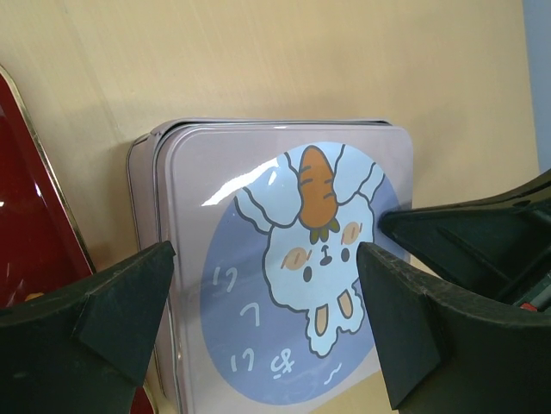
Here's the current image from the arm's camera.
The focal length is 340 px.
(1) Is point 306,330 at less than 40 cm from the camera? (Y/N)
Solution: Y
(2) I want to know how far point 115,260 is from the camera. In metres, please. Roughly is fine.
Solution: Point 115,260 sits about 0.20 m away.
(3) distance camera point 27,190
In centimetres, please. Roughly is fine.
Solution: About 17 cm from the camera.
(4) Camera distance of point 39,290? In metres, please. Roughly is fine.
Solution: About 0.17 m.
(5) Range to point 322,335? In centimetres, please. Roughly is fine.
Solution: 21 cm.
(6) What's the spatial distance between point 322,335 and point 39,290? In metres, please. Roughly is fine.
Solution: Approximately 0.16 m.
